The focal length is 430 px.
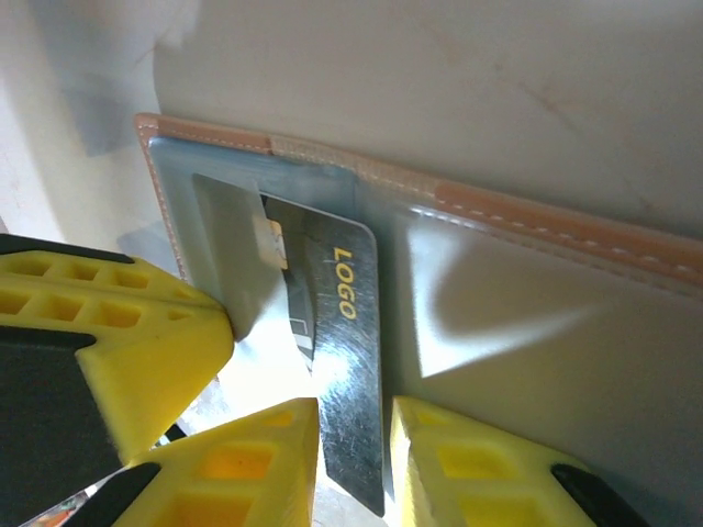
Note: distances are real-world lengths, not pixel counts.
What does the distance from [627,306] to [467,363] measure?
0.030m

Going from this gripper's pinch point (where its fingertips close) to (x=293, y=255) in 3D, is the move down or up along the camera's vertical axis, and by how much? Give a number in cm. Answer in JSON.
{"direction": "up", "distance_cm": 3.5}

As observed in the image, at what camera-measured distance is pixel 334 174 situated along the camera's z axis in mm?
78

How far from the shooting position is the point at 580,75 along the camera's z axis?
0.163 feet

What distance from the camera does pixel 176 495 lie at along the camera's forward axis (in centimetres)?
5.7

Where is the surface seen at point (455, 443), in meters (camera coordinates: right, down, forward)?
(0.017, 0.030, 0.071)

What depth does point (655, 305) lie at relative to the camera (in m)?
0.055

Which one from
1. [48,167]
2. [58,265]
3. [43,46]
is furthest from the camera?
[48,167]

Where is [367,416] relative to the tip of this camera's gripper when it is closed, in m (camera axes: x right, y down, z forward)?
(0.003, 0.000, 0.000)

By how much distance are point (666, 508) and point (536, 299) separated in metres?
0.038

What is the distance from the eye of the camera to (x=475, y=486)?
0.059 metres

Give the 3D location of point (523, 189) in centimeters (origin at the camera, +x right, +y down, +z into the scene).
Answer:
(2.4, -1.0, 6.0)

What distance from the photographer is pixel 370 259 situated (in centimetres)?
7.4

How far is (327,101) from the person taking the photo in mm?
78

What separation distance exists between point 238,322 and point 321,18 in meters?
0.080

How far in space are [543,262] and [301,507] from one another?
0.055 meters

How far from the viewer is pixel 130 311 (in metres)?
0.109

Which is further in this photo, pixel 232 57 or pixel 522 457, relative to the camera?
pixel 232 57

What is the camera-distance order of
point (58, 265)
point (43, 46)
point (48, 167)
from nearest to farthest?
1. point (58, 265)
2. point (43, 46)
3. point (48, 167)

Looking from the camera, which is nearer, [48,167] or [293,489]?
[293,489]

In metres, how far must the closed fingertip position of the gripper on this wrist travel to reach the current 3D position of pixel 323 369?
0.013

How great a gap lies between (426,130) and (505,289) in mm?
28

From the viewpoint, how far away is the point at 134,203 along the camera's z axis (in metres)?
0.169

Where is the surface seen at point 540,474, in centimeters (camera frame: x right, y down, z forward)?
(2.7, 3.0, 6.1)

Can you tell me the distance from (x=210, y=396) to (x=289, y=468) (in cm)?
15.8

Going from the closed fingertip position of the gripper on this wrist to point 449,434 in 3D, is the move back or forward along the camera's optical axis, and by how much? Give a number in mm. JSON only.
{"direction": "back", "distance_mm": 21}

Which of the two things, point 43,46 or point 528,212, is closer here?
point 528,212
